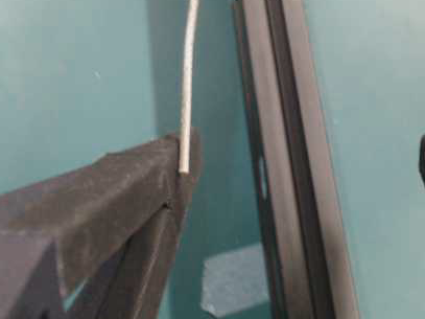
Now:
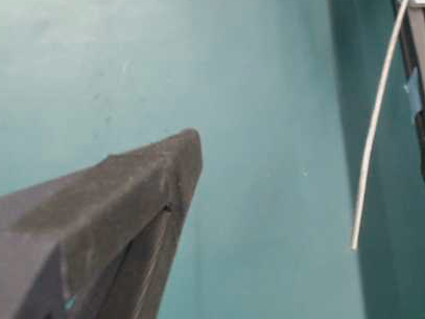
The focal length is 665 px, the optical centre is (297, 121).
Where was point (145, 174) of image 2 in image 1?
on the gripper
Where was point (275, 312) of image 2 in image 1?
hidden
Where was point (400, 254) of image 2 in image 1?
[210, 171]
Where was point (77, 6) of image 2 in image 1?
out of view
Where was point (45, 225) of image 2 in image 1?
on the gripper
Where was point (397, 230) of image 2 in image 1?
[208, 142]
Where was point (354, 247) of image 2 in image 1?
hidden
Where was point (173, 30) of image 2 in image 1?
out of view
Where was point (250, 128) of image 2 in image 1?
[24, 16]
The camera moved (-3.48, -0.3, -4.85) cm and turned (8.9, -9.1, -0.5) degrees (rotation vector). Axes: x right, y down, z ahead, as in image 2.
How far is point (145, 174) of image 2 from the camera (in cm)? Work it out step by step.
Same point in image 1: it moves with the camera, so can't triangulate
Depth by eye ≈ 12.5 cm
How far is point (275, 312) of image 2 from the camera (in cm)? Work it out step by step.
Same point in image 1: hidden, so can't triangulate
Depth by eye ≈ 24.3 cm
